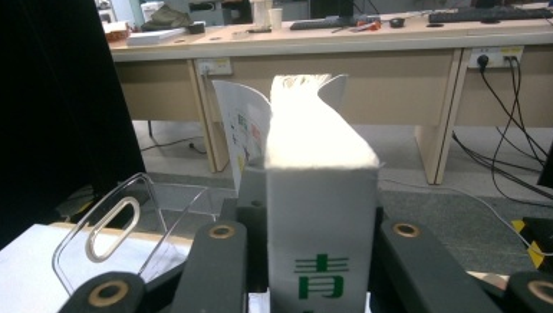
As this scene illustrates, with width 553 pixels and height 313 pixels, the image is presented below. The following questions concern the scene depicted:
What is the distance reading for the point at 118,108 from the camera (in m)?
1.336

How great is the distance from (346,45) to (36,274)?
126.7 centimetres

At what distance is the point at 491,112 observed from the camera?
135.3 cm

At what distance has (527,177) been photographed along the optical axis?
160.9cm

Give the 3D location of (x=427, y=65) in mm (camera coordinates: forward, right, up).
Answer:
(1312, 625, 378)

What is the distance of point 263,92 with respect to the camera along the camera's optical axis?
1542 mm

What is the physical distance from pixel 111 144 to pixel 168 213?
124.0 centimetres

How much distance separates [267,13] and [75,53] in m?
0.920

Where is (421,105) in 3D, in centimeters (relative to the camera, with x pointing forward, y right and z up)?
(141.1, 64.7, 22.8)

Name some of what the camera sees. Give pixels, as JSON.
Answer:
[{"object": "clear rack", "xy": [118, 224]}]

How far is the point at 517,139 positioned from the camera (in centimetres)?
185.3

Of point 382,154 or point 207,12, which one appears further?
point 207,12

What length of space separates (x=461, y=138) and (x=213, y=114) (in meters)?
1.535

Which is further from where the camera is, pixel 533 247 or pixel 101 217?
pixel 533 247

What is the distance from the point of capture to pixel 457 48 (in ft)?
4.071

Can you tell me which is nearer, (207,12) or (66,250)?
(66,250)

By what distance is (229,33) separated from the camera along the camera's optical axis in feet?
5.414

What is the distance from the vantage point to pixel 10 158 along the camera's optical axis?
1224 millimetres
